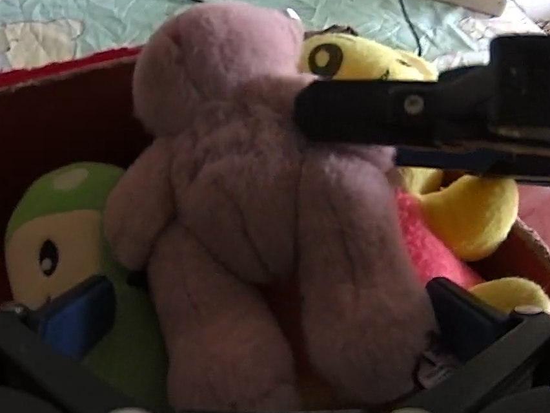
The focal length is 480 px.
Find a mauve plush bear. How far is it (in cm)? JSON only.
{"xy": [246, 187], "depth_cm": 13.2}
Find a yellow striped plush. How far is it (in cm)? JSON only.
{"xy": [472, 207], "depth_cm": 16.2}
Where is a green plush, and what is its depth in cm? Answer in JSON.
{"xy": [52, 232], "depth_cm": 16.0}
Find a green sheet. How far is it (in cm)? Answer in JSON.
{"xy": [130, 0], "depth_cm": 49.7}
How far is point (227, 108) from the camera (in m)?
0.147
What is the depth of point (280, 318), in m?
0.132
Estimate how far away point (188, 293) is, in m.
0.131
